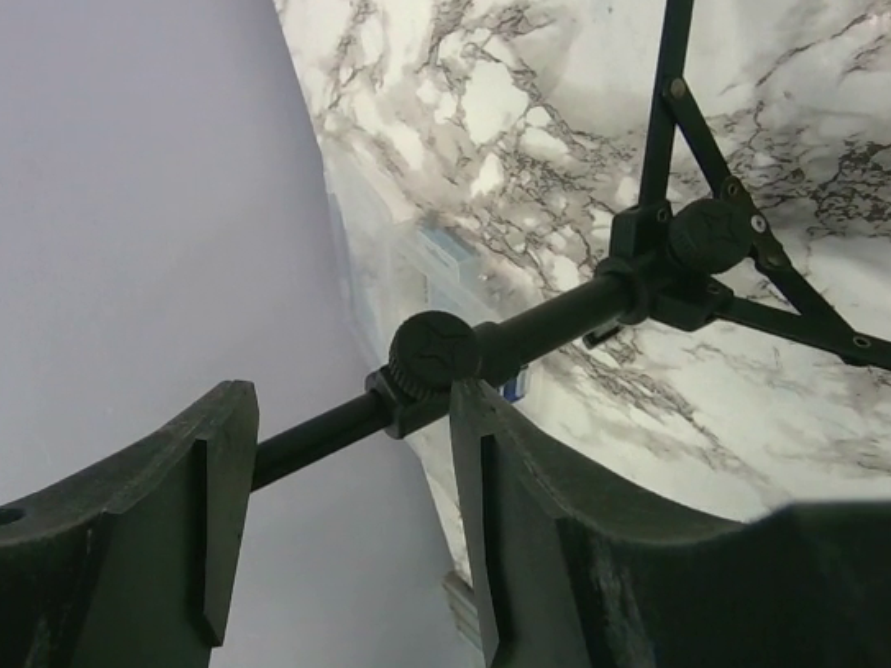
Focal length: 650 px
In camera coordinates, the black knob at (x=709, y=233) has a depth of 18.6 centimeters.
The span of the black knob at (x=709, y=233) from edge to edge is 2.4 centimeters.
